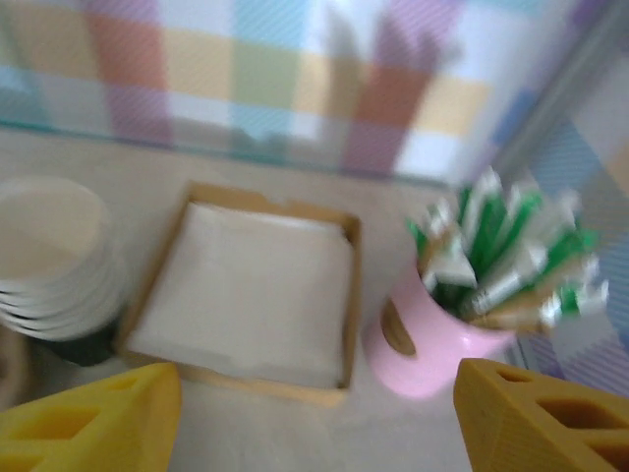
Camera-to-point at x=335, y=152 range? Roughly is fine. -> around 0.61 m
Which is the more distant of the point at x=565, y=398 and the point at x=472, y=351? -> the point at x=472, y=351
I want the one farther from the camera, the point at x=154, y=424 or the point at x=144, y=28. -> the point at x=144, y=28
